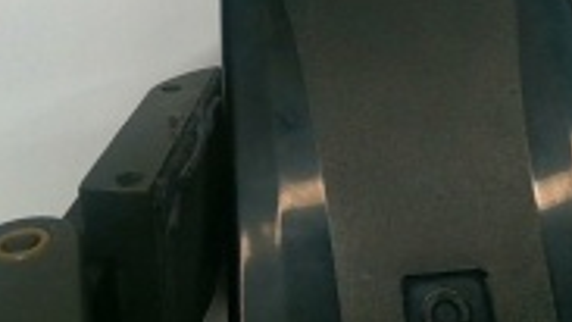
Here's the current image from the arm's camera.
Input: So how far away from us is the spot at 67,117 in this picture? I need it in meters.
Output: 0.119 meters
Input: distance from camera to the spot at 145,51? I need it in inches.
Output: 4.9 inches
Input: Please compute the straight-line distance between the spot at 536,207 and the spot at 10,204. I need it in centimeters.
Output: 8.2 centimeters
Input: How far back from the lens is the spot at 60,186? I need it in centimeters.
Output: 11.5 centimeters
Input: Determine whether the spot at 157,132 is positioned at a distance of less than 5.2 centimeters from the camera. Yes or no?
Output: No
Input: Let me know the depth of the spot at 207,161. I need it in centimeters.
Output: 8.1 centimeters
